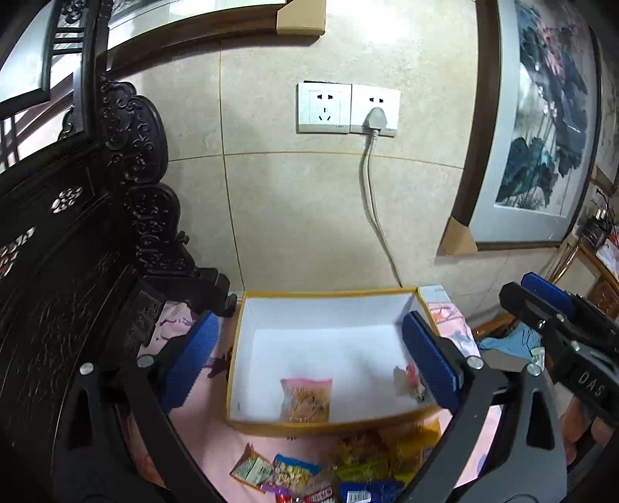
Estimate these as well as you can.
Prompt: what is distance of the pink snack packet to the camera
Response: approximately 32.3 centimetres

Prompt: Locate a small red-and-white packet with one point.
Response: (414, 381)

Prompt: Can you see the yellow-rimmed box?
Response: yep

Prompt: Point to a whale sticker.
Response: not in frame

